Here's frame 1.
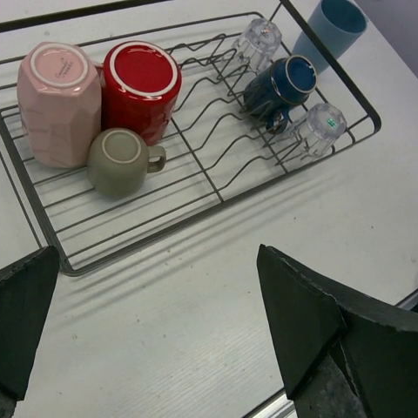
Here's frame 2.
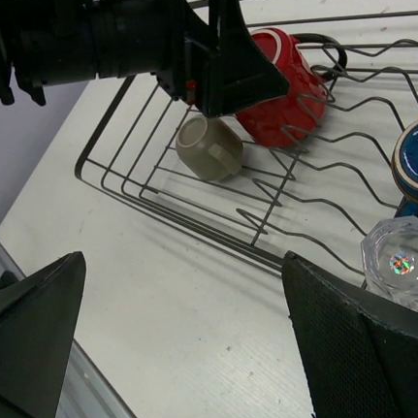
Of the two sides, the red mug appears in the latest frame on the right.
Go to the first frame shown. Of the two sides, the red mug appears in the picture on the left.
